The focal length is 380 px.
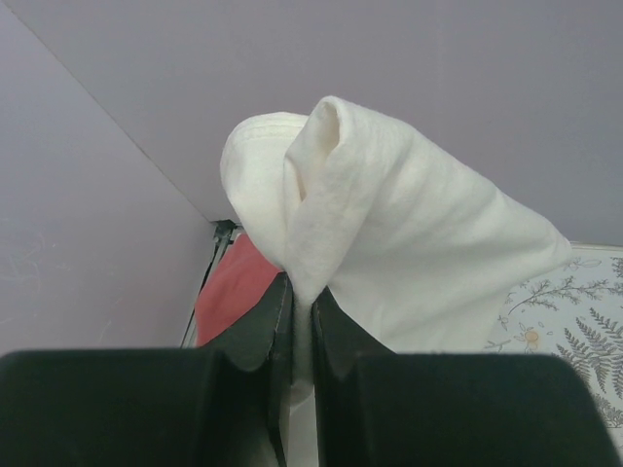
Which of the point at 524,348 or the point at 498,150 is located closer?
the point at 498,150

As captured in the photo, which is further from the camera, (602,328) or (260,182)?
(602,328)

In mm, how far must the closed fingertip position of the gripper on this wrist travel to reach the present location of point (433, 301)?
69

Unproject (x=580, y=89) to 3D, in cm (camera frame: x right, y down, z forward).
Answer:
(21.9, -11.6, 29.8)

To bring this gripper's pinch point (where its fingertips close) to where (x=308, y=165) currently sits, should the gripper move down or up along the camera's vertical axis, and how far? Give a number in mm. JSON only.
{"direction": "up", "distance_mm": 42}

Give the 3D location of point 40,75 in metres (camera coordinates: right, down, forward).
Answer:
(-0.268, -0.165, 0.384)

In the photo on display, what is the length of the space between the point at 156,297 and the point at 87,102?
0.268 metres

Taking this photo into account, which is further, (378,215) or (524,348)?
(524,348)

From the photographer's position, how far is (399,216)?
0.148 meters

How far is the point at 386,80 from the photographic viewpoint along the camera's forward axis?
338 millimetres

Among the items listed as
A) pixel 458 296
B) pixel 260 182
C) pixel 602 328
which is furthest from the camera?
pixel 602 328

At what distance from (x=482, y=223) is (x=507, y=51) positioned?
0.197 metres

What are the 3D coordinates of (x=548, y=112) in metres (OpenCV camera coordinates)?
(0.209, -0.107, 0.323)

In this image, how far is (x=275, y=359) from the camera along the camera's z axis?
0.268 ft

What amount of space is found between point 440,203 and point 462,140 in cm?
25.8

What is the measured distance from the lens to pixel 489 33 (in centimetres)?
28.0

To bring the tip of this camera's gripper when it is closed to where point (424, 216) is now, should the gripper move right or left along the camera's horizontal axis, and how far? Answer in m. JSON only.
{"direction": "right", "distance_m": 0.050}

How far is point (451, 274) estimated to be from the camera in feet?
0.577

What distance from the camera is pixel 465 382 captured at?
0.032m

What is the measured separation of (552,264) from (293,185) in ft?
0.477

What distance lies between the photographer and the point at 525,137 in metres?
0.352

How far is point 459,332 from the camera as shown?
0.192 metres

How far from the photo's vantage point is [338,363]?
0.213 feet

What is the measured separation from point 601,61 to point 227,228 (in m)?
0.538

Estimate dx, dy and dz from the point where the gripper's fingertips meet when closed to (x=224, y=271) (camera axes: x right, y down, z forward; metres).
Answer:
(-0.093, 0.024, 0.306)

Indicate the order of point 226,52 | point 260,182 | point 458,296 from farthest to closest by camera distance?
point 226,52 → point 458,296 → point 260,182

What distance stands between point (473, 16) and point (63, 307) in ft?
1.553
